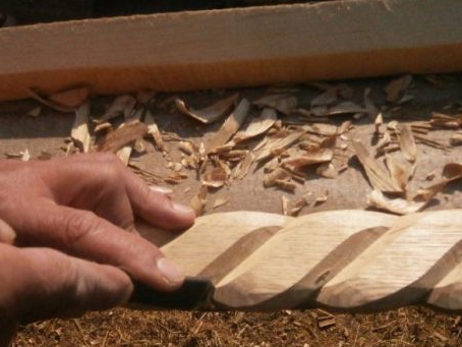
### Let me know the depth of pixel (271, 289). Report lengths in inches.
16.9

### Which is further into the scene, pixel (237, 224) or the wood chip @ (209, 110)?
wood chip @ (209, 110)

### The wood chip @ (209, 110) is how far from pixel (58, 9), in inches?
6.6

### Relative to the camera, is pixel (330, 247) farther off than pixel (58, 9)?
no

